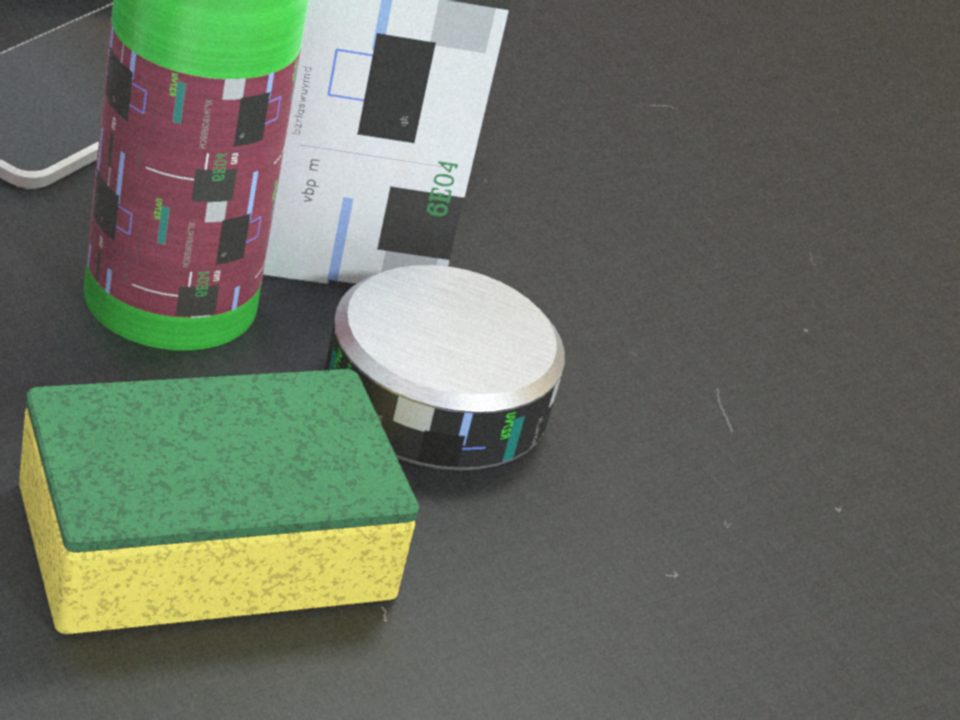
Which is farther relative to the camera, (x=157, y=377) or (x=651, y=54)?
(x=651, y=54)

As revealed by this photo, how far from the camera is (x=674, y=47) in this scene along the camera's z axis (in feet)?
3.29

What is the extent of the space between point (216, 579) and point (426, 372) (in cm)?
11.9

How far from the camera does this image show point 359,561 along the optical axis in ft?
2.03

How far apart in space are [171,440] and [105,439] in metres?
0.02

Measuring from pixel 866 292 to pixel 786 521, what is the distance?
173 millimetres

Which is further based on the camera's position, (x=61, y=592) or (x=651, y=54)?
(x=651, y=54)

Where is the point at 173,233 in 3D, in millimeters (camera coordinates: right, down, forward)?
(-108, -45, 688)

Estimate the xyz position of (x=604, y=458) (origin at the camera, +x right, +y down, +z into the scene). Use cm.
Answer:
(4.6, 3.6, 72.0)

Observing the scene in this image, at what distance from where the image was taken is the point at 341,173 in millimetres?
741

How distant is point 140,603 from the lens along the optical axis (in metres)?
0.60

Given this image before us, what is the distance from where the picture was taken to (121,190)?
686 millimetres

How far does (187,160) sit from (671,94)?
35.4 cm

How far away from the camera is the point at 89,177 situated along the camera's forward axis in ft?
2.62

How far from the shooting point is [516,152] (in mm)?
884

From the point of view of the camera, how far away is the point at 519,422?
27.17 inches

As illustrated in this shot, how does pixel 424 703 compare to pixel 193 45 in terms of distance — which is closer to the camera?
pixel 424 703
